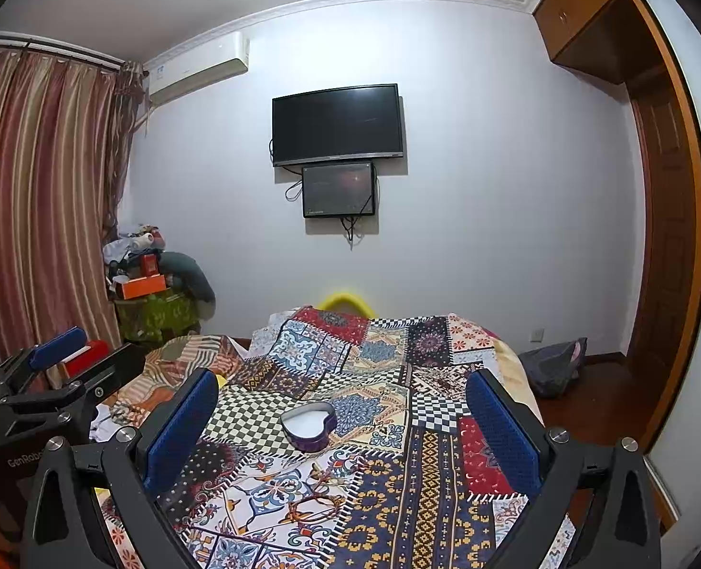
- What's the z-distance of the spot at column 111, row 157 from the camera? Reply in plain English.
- 152 cm.
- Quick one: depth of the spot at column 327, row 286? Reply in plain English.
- About 173 cm from the camera.
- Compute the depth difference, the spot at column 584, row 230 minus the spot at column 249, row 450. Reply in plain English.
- Close to 94 cm.
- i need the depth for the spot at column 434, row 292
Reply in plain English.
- Roughly 164 cm from the viewpoint.
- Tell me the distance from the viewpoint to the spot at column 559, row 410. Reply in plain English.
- 123 cm, roughly.
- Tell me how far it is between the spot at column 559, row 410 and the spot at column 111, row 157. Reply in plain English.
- It's about 341 cm.
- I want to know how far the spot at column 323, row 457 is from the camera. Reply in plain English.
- Close to 38 cm.
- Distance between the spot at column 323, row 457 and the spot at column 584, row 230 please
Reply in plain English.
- Looks like 189 cm.
